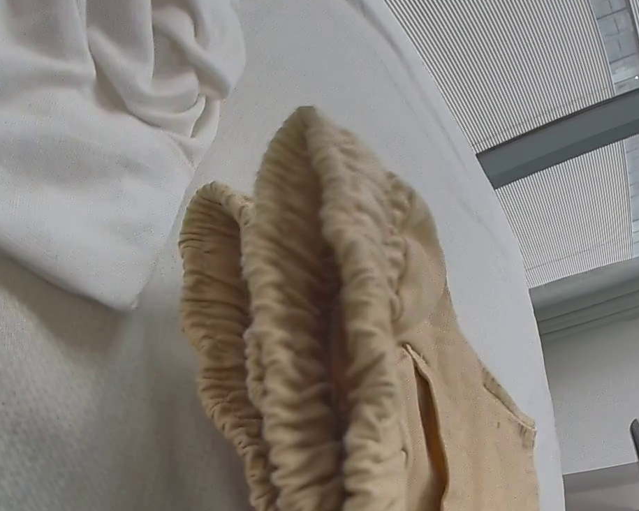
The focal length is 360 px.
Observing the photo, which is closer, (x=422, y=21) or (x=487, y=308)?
(x=487, y=308)

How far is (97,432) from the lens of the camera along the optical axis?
70mm

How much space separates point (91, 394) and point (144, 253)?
0.127 ft

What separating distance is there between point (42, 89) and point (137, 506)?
0.105m

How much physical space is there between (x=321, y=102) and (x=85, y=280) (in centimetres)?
20.2

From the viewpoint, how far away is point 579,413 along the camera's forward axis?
4.906ft

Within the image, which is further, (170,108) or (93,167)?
(170,108)

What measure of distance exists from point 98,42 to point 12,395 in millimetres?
93

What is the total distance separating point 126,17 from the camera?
92mm

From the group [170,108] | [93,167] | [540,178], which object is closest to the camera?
[93,167]

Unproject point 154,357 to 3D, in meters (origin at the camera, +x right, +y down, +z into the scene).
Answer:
(-0.045, 0.026, 0.090)

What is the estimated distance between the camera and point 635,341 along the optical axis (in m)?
1.480

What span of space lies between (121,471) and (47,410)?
2.3cm

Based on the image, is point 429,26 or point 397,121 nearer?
point 397,121

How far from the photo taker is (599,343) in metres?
1.607

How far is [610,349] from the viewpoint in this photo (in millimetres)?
1554

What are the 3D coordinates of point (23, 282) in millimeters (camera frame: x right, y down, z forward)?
(-68, 3, 70)

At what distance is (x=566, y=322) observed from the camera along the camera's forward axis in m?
1.646

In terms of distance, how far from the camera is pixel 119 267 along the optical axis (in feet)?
0.278

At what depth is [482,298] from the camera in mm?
429

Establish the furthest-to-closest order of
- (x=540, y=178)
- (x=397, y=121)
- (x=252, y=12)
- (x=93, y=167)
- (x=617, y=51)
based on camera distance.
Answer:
(x=540, y=178) → (x=617, y=51) → (x=397, y=121) → (x=252, y=12) → (x=93, y=167)

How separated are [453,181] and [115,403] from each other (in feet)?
1.723

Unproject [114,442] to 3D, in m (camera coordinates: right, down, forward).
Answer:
(-0.050, 0.042, 0.072)
